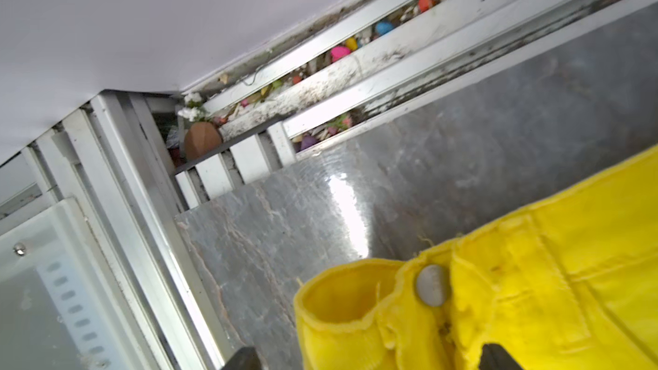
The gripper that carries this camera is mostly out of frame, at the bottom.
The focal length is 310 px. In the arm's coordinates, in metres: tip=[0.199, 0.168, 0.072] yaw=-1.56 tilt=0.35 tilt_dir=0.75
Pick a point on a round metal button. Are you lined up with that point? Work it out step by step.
Round metal button: pixel (432, 284)
Going straight down, the gripper lands at: (392, 266)
Error right in the image ≈ 0.021 m
Error up in the image ≈ 0.005 m (measured parallel to the ground, though from here the point appears below the landing spot)
Image right, in the arm's axes = (cos(yaw), sin(yaw)) = (cos(-1.56), sin(-1.56)) = (0.011, -1.000)
Image up, in the arm's axes = (-sin(yaw), cos(yaw)) = (1.000, 0.011)
Move = error right × image right + error up × image up = 0.021 × (0.011, -1.000) + 0.005 × (1.000, 0.011) = (0.005, -0.021) m
Target = tip + move = (0.199, 0.168) + (0.005, -0.021) = (0.204, 0.147) m
Distance to move = √(0.005² + (-0.021)²) = 0.022 m
Lined up (within 0.02 m)? 0.022 ≥ 0.02, so no
